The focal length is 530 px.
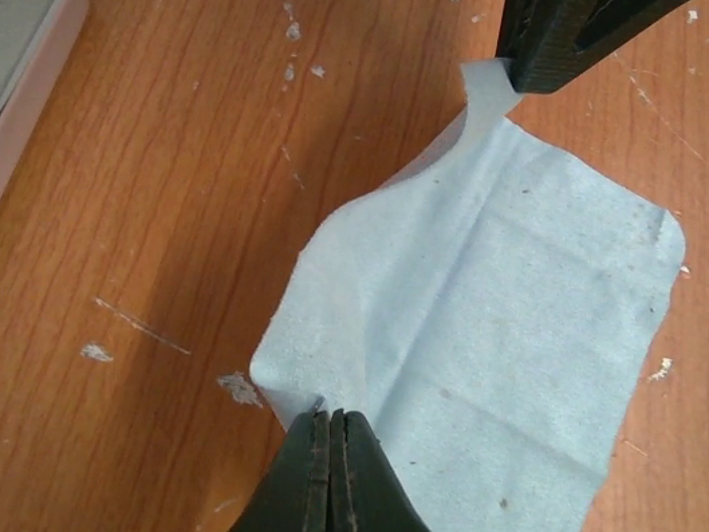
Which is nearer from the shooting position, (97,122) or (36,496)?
(36,496)

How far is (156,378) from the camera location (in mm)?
133

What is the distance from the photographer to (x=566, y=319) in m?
0.157

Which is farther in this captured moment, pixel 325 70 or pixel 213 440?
pixel 325 70

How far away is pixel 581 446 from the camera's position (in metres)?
0.147

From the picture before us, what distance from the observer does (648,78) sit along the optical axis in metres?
0.187

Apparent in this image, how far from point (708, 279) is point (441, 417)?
0.321 feet

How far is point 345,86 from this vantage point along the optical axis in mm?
166

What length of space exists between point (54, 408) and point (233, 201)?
0.071 meters

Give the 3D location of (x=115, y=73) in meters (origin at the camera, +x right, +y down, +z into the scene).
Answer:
(-0.073, -0.059, 0.154)

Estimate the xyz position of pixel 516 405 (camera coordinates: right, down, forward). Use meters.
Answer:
(0.044, 0.038, 0.147)

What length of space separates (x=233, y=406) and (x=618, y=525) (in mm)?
107

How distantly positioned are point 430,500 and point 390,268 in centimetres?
6.1

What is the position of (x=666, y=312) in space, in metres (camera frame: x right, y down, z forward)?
(0.094, 0.014, 0.163)

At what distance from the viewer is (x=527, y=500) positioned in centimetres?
14.1

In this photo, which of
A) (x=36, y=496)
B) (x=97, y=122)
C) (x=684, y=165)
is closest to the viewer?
(x=36, y=496)

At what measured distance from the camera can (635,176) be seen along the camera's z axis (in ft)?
0.574

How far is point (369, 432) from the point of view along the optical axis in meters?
0.084

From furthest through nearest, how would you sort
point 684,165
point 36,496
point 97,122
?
point 684,165 → point 97,122 → point 36,496

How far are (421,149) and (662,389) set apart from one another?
99mm

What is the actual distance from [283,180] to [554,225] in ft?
0.275

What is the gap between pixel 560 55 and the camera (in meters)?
0.128
